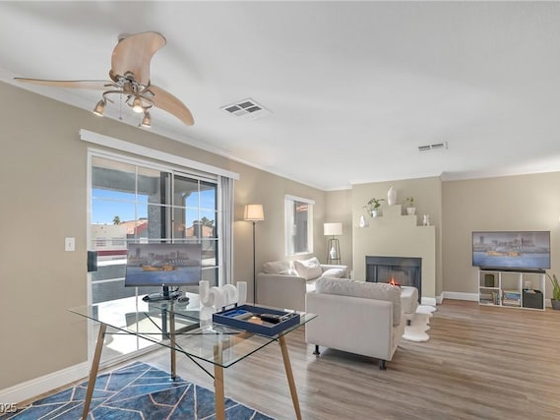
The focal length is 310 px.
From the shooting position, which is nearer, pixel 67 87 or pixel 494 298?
pixel 67 87

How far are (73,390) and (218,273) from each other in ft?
6.77

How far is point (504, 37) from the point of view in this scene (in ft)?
6.27

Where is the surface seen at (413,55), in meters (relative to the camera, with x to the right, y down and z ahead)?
(0.91, -1.05, 2.09)

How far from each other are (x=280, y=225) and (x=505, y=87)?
3933 millimetres

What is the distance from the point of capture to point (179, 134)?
368cm

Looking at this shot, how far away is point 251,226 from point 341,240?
338cm

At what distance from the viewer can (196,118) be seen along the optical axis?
10.5ft

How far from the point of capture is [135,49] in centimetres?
160

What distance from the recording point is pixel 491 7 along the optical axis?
166cm

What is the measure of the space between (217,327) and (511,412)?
226 centimetres

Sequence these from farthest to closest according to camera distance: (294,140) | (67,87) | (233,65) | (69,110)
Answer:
1. (294,140)
2. (69,110)
3. (233,65)
4. (67,87)

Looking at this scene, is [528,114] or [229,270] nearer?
[528,114]

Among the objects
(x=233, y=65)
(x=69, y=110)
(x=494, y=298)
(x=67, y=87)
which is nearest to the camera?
(x=67, y=87)

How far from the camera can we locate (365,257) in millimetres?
6483

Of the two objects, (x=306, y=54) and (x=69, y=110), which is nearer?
(x=306, y=54)

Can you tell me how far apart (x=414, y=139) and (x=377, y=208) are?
2.70 meters

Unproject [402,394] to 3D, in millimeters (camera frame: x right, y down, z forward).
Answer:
(992, 1506, 2500)

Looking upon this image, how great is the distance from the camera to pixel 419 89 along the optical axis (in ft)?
8.45

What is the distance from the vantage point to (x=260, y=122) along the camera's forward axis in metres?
3.32

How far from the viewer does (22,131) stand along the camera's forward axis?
240 cm

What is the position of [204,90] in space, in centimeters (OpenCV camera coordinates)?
(-64, -102, 258)

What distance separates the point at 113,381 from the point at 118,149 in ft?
7.08
